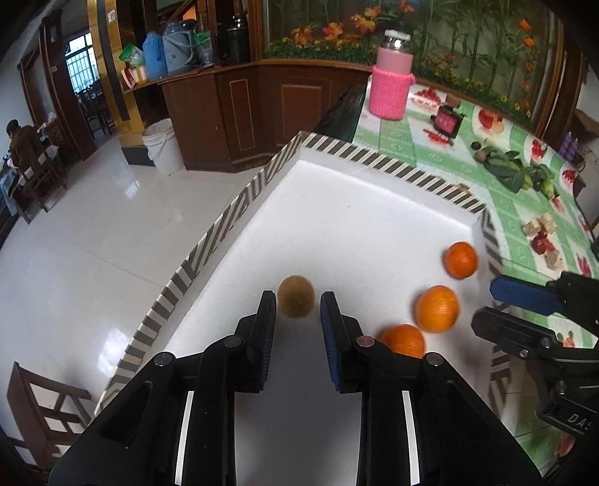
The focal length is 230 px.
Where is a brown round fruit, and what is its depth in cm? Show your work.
Location: (290, 289)
Endpoints: (295, 275), (295, 317)
Apparent size = 317 − 275 = 42 px
Actual size ≈ 2.7 cm
Depth = focal length × actual size ÷ apparent size = 230 × 2.7 ÷ 42 = 14.8 cm
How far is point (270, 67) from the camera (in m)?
0.986
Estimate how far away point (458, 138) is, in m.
0.368
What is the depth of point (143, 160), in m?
1.588
